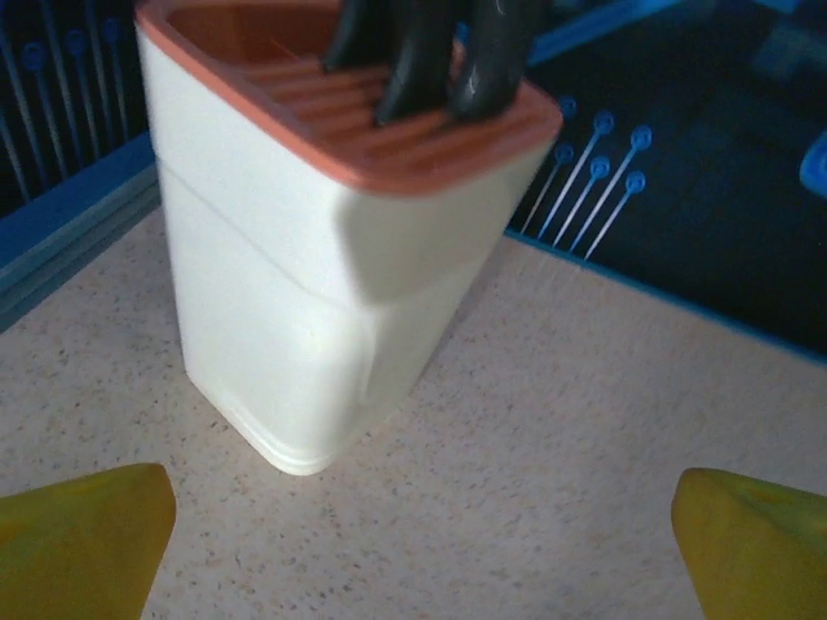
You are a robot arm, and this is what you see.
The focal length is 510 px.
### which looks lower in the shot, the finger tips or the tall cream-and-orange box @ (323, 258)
The finger tips are lower in the shot.

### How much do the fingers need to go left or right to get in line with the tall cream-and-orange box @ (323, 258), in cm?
Should be 3.3 centimeters to the left.

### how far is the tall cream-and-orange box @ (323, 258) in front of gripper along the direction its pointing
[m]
Roughly 0.090 meters ahead of the tips.

